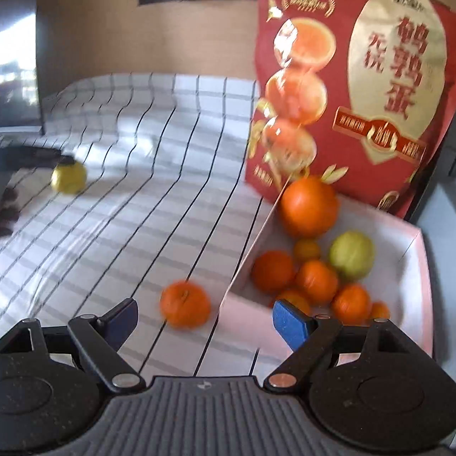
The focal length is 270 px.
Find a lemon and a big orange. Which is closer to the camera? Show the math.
Lemon: at (68, 179), depth ≈ 38.1 cm
Big orange: at (309, 203), depth ≈ 26.5 cm
Comparison: 26.5 < 38.1
Answer: big orange
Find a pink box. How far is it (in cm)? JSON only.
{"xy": [398, 278], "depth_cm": 28.4}
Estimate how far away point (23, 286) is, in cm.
27.8
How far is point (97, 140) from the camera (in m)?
0.459
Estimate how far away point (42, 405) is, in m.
0.041
